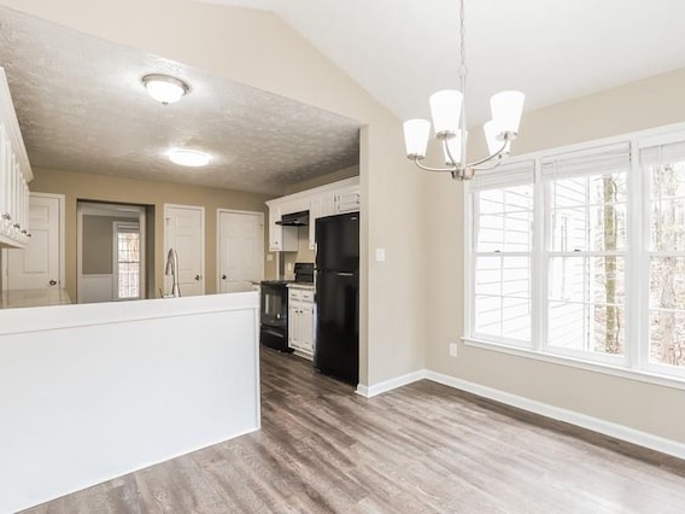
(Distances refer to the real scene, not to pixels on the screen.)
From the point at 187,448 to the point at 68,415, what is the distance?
2.52 ft

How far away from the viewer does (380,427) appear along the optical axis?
2901 mm

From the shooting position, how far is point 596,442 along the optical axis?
259 centimetres

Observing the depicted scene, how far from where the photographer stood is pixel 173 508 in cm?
202

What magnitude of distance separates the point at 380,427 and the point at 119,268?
7.54m

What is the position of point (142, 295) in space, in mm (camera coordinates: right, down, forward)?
(-3570, 682, 6790)

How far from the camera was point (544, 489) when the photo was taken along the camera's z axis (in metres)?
2.09

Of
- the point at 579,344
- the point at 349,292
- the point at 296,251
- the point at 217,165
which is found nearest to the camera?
the point at 579,344

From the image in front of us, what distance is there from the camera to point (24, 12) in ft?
6.62

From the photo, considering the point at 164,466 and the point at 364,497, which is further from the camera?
the point at 164,466

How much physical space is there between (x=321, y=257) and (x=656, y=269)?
9.91ft

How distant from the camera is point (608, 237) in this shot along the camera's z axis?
9.21ft

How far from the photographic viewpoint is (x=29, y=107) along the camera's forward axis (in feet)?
10.3

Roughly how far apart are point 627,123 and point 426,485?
2.88m

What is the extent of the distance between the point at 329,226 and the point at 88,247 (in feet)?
21.3

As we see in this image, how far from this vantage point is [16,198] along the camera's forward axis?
3.23m

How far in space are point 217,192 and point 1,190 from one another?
407 cm

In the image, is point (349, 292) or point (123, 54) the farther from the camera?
point (349, 292)

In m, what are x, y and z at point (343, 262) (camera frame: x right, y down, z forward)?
(0.01, 0.06, 3.89)

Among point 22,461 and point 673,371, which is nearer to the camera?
point 22,461

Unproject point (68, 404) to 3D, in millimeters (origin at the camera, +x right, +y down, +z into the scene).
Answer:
(-1584, 856, 2210)

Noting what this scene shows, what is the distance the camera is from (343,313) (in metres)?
3.90

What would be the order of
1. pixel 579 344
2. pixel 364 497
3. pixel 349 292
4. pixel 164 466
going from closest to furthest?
pixel 364 497, pixel 164 466, pixel 579 344, pixel 349 292
